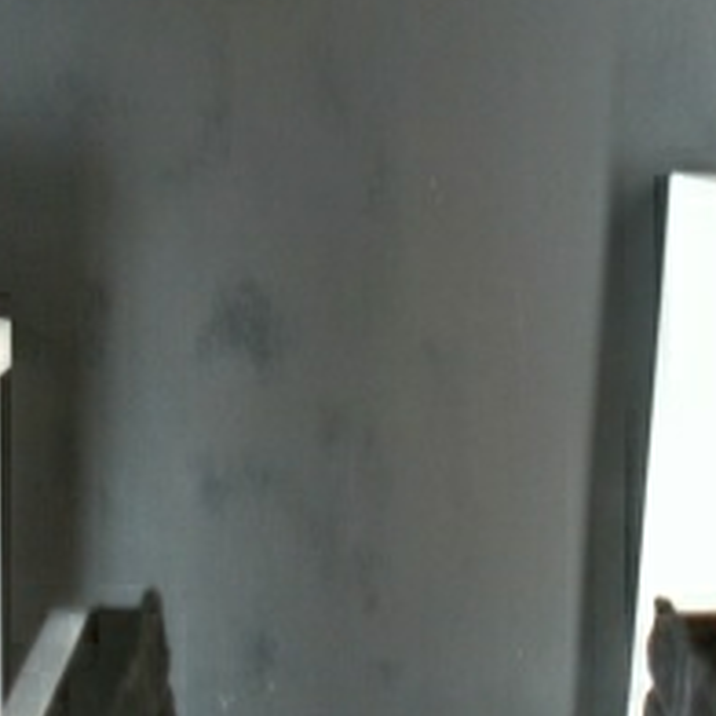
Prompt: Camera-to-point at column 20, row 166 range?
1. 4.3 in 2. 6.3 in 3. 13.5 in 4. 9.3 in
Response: 2

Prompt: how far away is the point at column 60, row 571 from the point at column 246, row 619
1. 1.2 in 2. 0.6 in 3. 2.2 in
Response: 3

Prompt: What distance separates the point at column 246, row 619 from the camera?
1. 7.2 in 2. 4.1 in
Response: 1

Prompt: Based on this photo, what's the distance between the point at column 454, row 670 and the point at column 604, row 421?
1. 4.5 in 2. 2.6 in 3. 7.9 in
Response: 2

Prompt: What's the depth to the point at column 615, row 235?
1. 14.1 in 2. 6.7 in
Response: 2

